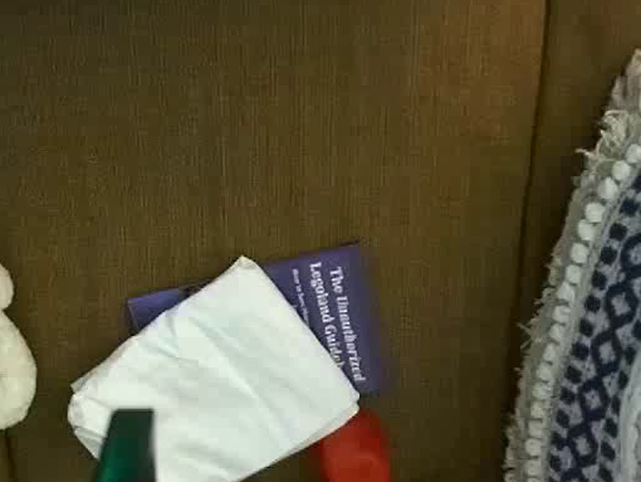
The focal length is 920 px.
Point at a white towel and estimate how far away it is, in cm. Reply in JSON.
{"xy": [226, 364], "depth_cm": 88.0}
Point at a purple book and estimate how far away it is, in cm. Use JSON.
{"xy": [322, 280], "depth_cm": 87.5}
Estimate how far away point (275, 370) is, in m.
0.883
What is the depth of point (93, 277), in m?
0.883
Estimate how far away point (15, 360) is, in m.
0.879
